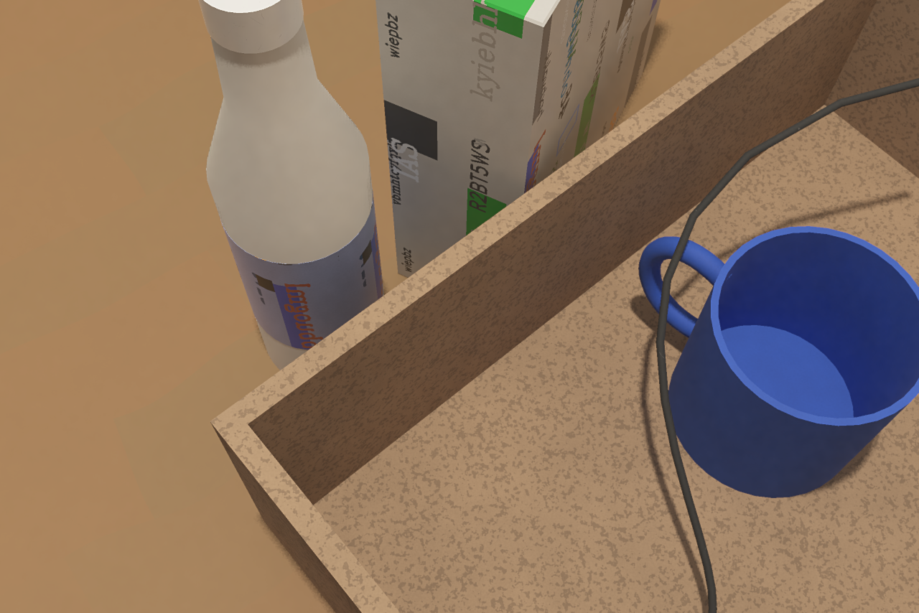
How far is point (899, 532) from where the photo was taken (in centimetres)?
46.0

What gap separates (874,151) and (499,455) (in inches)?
10.51

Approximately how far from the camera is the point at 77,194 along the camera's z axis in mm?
542

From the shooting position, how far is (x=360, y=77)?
581 millimetres

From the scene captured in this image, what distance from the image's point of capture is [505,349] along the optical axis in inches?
19.43

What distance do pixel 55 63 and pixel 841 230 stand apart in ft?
1.43

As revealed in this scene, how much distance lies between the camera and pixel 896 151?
1.806ft

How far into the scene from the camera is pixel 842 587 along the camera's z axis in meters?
0.45

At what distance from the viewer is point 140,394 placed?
490 mm

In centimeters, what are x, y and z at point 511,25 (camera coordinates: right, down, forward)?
(1.7, -9.0, 33.4)

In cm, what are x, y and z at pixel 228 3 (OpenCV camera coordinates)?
(-6.6, -8.7, 29.7)

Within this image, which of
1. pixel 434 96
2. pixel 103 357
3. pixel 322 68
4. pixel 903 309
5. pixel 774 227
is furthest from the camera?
pixel 322 68

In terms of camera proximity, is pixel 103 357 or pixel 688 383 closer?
pixel 688 383

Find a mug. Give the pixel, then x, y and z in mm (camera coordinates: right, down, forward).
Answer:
(797, 347), at (162, 19, 498)

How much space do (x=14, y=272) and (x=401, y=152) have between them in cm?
22.4

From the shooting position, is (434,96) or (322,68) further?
(322,68)

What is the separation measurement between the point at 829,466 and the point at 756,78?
0.17 m

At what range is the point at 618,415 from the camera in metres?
0.48
